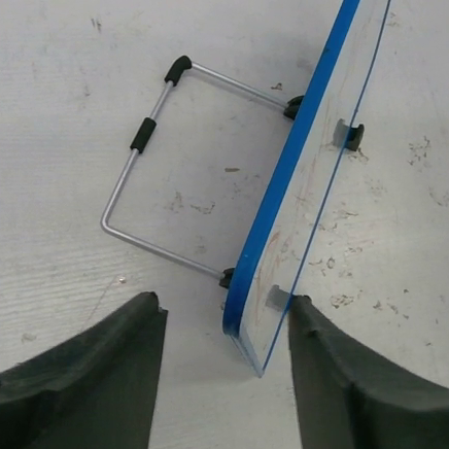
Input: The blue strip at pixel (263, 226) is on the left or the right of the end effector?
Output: right
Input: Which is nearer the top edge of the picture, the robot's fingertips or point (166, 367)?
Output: the robot's fingertips
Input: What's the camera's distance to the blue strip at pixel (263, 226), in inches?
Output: approximately 5 inches
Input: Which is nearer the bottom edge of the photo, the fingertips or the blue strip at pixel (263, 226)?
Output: the fingertips
